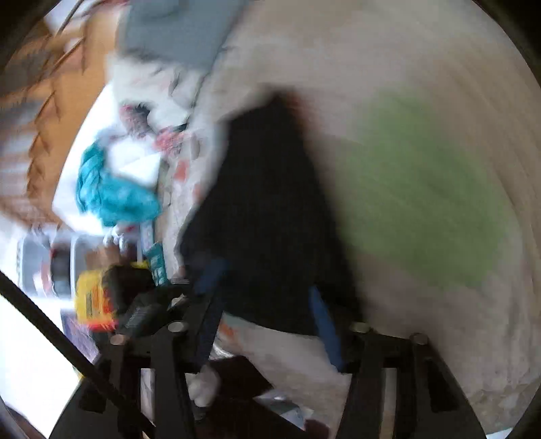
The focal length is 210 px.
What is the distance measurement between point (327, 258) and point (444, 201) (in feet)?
0.256

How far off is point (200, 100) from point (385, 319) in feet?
1.900

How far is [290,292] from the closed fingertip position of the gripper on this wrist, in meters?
0.030

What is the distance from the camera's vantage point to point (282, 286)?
0.159 m

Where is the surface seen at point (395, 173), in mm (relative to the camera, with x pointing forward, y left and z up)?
(85, -63, 28)

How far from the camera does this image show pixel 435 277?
67 millimetres

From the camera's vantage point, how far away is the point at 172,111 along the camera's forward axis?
1.478ft

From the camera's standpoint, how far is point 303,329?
0.145 m

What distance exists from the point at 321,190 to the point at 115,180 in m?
0.890

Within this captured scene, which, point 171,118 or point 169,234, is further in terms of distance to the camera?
point 169,234

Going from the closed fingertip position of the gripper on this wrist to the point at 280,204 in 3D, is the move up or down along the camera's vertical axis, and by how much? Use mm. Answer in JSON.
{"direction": "up", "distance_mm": 57}

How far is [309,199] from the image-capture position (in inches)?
5.45

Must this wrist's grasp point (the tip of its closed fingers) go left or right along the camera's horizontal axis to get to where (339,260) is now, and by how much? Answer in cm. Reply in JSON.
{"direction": "right", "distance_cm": 4.2}

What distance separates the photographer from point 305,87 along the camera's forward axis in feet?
0.460

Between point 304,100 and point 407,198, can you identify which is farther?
point 304,100

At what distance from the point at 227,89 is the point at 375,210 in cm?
34.3

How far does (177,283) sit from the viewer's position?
19.2cm

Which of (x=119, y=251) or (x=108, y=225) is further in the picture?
(x=119, y=251)

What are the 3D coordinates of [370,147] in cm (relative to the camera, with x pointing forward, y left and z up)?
(9.8, -5.7, 4.7)

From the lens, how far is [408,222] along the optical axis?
0.079 meters

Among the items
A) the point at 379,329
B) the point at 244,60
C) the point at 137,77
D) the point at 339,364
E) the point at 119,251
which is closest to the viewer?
the point at 339,364

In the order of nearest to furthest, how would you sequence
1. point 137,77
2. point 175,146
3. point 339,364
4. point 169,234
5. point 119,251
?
1. point 339,364
2. point 137,77
3. point 175,146
4. point 169,234
5. point 119,251

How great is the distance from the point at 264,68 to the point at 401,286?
0.257 metres

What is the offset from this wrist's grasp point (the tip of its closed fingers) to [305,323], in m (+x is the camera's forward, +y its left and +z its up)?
(0.013, -0.027, -0.032)

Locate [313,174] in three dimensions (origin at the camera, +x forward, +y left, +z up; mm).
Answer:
(137, -32, 39)

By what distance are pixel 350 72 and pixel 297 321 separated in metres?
0.188

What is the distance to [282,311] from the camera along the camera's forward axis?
16.1 cm
